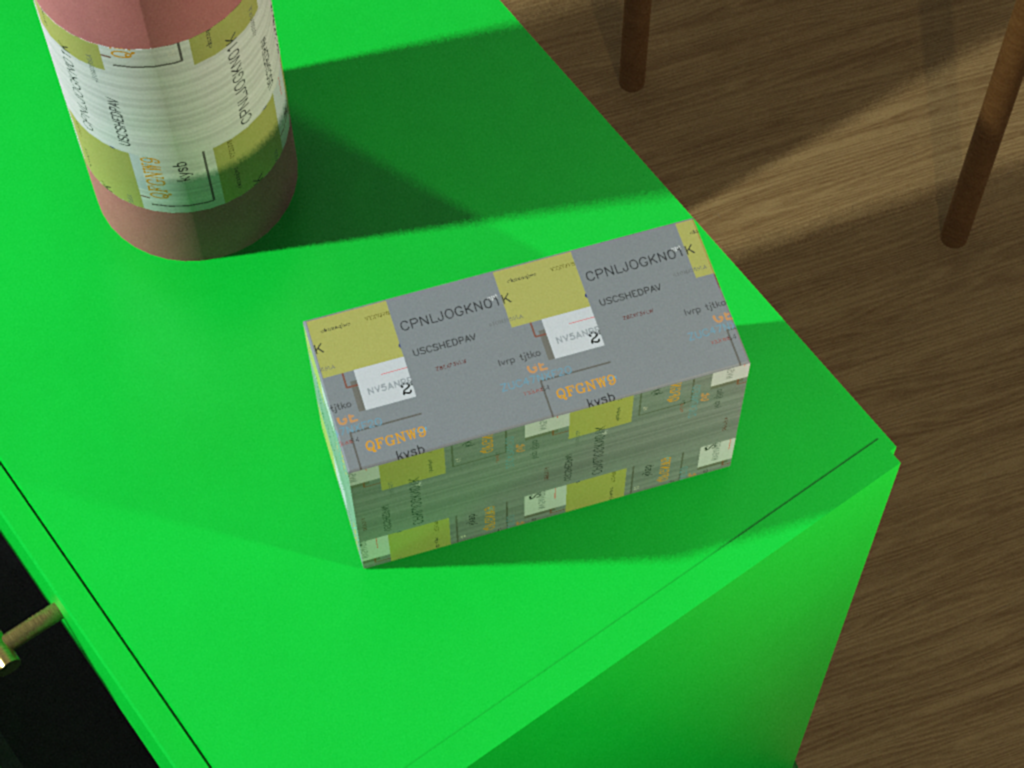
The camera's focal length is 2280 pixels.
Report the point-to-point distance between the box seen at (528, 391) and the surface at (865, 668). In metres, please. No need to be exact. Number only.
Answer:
1.4
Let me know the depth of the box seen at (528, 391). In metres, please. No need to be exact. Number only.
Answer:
0.8
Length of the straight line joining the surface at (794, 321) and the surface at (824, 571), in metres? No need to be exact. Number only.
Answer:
1.3
